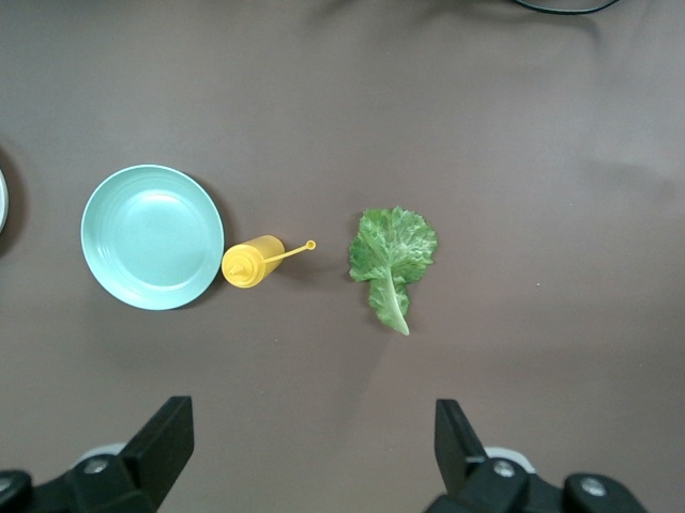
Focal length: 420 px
### If you nudge a selection box from the lettuce to the yellow squeeze bottle at (250, 261) on this image using arrow keys, do you press right or left? Answer in JSON.
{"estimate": "left"}

### If a scanner moves across this frame right to left, which of the yellow squeeze bottle at (250, 261) or the lettuce gets scanned earlier? Answer in JSON.
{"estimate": "the lettuce"}

